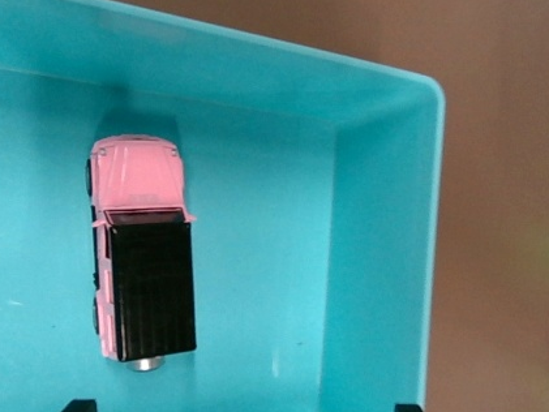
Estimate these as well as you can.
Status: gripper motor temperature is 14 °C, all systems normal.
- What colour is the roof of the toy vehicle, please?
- Black
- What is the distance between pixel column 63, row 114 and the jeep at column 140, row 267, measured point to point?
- about 104 mm
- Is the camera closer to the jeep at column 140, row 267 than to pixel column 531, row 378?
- yes
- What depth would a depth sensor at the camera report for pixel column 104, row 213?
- about 271 mm
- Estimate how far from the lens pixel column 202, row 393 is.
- about 332 mm
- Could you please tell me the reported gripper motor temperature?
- 14 °C
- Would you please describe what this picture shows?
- A pink toy jeep with a black roof sits in a turquoise plastic bin on a brown surface, seen from above.
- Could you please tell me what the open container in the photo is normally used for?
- It is normally used for holding or storing things.
